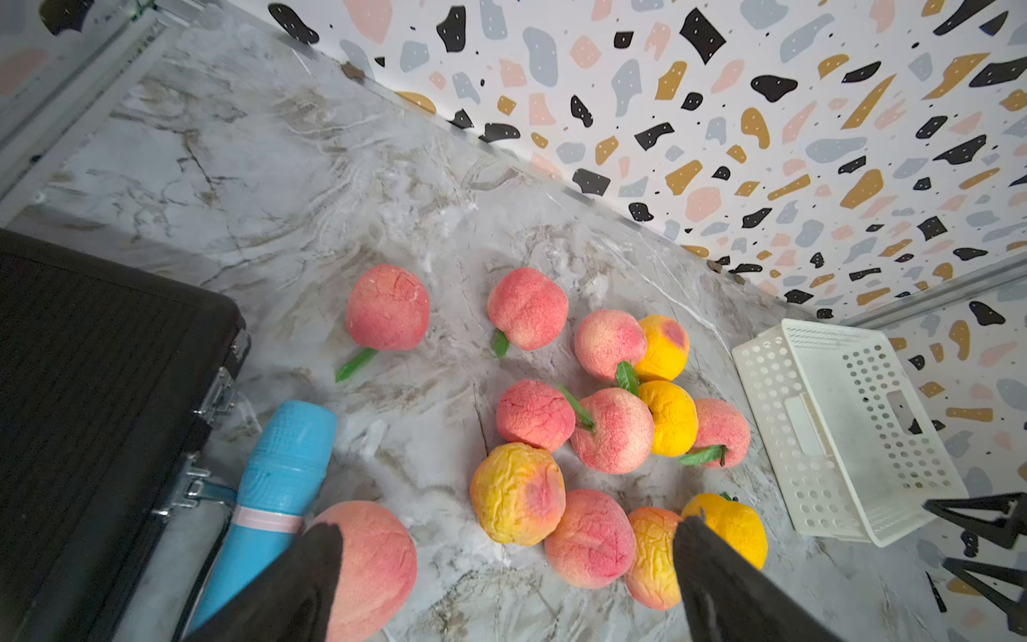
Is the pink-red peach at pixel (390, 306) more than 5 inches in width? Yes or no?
No.
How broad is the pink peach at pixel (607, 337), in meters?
0.067 meters.
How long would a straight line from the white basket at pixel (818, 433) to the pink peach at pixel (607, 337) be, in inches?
12.2 inches.
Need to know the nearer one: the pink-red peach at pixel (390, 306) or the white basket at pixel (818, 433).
The pink-red peach.
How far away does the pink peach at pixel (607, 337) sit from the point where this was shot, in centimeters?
34.7 centimeters.
